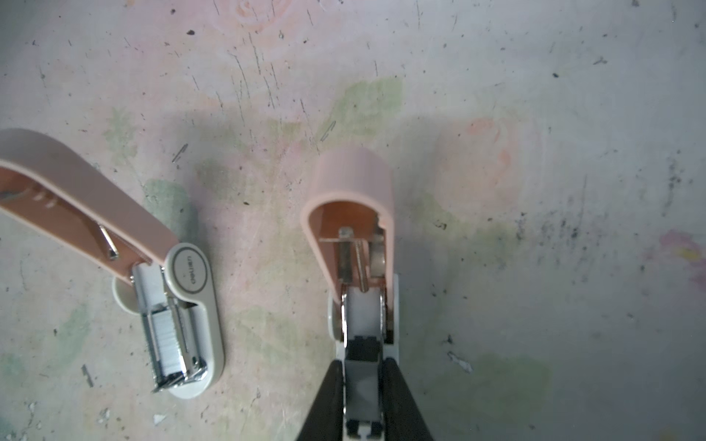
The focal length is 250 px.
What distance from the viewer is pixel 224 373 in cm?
12.4

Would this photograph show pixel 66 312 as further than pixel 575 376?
Yes

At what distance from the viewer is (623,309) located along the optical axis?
10.6 cm

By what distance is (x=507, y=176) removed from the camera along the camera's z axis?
117mm

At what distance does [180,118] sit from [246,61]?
0.162 feet

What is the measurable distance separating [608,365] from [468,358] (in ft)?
0.186

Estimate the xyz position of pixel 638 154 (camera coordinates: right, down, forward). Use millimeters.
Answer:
(125, -32, 111)

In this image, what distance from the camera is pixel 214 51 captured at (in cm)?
14.6

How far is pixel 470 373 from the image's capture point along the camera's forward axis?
110 mm

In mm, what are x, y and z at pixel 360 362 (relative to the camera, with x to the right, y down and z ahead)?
(1, 43, 87)

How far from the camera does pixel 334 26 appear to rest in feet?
0.452

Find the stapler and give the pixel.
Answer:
(353, 179)

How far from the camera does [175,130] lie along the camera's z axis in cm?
14.3

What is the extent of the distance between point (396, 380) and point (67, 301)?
0.187m

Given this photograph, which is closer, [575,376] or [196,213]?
[575,376]

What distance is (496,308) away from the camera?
0.111m

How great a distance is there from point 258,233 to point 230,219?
1.8cm

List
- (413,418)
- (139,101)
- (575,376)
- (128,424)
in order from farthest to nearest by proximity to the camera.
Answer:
(139,101), (128,424), (575,376), (413,418)
